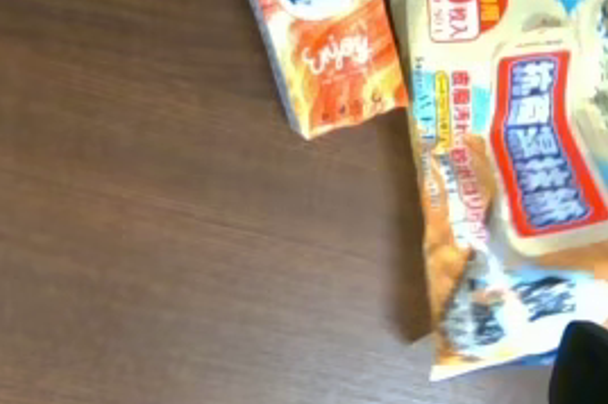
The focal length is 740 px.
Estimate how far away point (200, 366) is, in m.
0.35
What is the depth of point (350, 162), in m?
0.35
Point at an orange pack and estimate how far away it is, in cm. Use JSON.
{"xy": [318, 5], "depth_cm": 31.1}
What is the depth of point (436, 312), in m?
0.34
